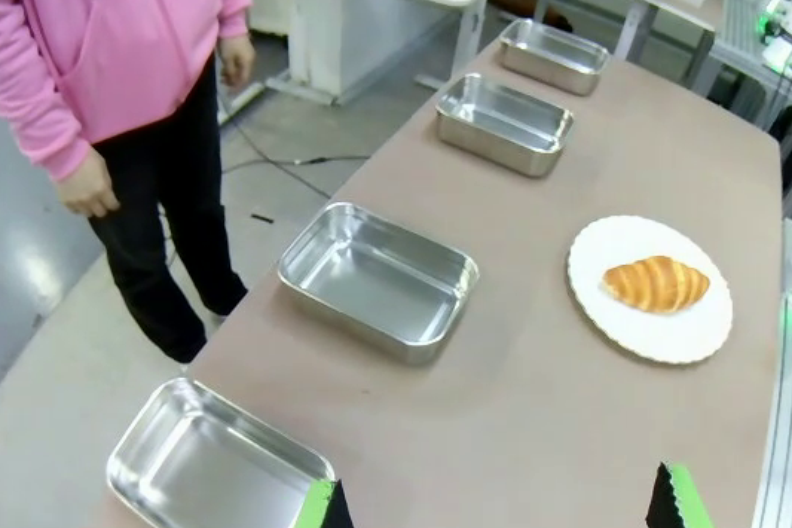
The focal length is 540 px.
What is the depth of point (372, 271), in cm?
59.2
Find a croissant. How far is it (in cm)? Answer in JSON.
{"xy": [659, 284], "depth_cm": 59.9}
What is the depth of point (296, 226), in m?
1.77
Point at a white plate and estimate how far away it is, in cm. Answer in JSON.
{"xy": [685, 336], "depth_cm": 60.4}
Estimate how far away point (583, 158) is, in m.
0.76
